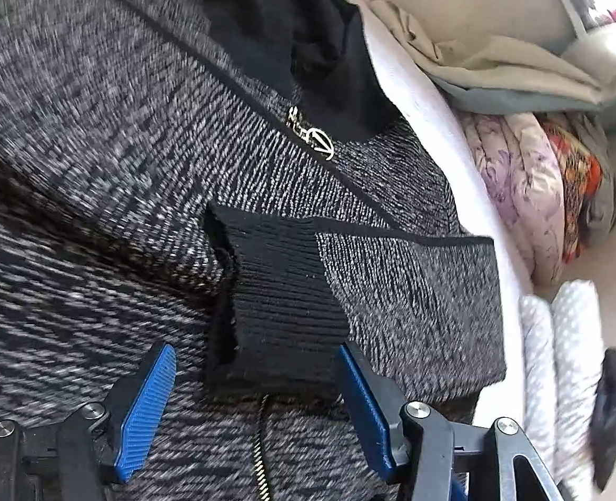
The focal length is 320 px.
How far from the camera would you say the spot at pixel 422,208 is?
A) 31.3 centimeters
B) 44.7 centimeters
A
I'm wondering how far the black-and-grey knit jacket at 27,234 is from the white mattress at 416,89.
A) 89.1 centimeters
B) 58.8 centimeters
B
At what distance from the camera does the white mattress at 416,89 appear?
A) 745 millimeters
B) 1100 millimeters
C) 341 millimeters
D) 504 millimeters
D
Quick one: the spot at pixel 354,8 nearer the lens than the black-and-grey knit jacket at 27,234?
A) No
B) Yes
A
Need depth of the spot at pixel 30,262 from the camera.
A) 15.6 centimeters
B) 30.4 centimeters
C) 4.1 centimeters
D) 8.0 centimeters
D
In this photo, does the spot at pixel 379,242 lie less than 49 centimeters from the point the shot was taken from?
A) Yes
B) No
A
